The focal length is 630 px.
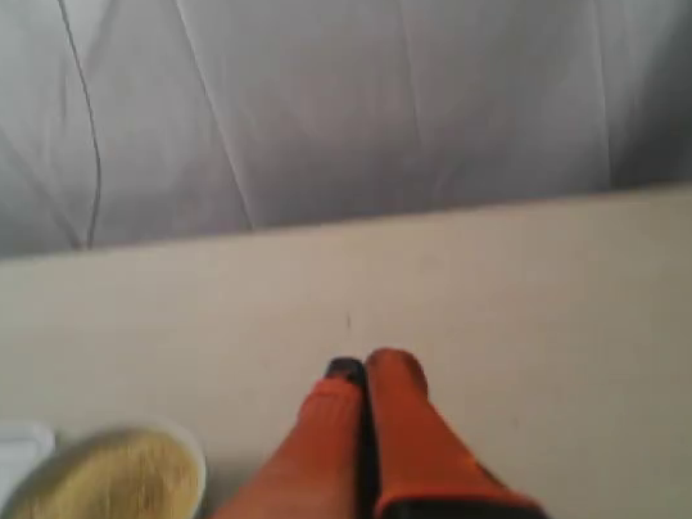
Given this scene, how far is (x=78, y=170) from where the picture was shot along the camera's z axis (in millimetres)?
823

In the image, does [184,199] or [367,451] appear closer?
[367,451]

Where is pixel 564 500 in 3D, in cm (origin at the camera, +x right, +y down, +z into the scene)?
(13.0, 14.3, 38.4)

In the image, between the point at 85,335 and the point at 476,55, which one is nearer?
the point at 85,335

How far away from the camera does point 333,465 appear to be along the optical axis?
8.2cm

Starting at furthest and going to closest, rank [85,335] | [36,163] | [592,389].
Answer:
[36,163] → [85,335] → [592,389]

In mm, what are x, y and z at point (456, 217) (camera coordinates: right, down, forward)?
(119, -45, 676)

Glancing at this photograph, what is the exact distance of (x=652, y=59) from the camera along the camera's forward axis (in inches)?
26.94

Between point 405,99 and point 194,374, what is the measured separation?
1.300ft

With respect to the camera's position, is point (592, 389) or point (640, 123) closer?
point (592, 389)

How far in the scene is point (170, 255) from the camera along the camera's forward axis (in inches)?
27.85

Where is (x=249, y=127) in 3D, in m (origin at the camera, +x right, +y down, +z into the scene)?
(-0.117, -0.160, 0.768)

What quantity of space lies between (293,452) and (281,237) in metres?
0.620

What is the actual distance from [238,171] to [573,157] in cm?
41.5

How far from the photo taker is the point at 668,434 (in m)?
0.409

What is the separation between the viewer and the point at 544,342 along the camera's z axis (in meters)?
0.497

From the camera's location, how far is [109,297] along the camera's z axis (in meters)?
0.653

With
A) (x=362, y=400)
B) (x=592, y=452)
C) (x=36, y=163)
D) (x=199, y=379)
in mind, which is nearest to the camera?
(x=362, y=400)

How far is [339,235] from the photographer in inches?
26.90

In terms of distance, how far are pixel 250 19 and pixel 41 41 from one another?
0.243 metres

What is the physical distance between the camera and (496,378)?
473 mm

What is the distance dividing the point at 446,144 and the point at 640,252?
27.2 cm

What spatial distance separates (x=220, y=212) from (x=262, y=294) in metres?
0.267
